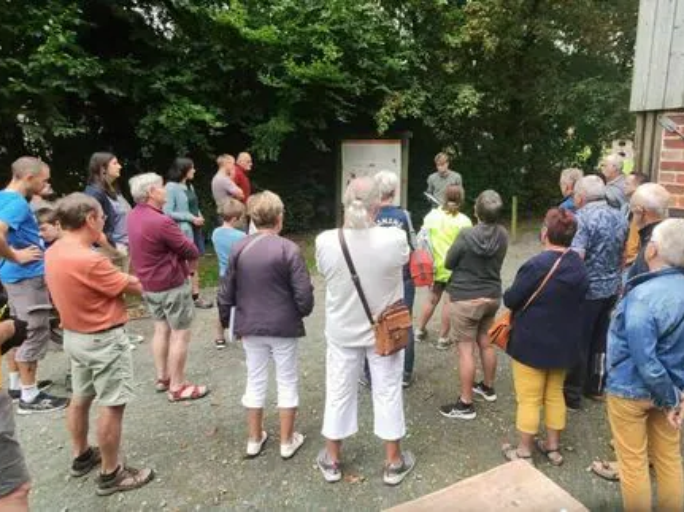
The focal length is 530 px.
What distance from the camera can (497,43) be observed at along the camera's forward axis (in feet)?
38.3

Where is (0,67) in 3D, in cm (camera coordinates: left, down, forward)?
(473, -265, 808)

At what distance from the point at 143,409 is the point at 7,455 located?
6.60 ft

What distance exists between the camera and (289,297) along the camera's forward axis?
3.43 meters

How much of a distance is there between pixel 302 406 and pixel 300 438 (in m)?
0.60

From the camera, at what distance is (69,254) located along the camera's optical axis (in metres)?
3.11

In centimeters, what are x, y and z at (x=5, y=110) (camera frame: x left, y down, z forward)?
(474, -208, 821)

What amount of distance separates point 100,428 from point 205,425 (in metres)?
1.01

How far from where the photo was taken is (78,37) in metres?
9.11

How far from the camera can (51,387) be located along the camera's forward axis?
487cm

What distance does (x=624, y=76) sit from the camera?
41.1 ft

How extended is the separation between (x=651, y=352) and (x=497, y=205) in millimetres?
1634

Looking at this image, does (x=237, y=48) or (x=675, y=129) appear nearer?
(x=675, y=129)

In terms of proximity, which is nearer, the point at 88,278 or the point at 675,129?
the point at 88,278

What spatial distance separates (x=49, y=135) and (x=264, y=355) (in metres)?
7.58

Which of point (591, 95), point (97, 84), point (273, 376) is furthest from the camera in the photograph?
point (591, 95)

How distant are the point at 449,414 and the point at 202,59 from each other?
7978 millimetres

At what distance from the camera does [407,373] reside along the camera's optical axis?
4589mm

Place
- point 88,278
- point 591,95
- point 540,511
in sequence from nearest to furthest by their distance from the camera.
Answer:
point 540,511 < point 88,278 < point 591,95

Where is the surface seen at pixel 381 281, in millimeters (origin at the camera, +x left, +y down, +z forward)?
(-245, 151, 3144)

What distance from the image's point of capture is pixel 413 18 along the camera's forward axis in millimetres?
11285

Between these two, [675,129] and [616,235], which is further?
[675,129]

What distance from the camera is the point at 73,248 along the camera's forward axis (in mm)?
3131
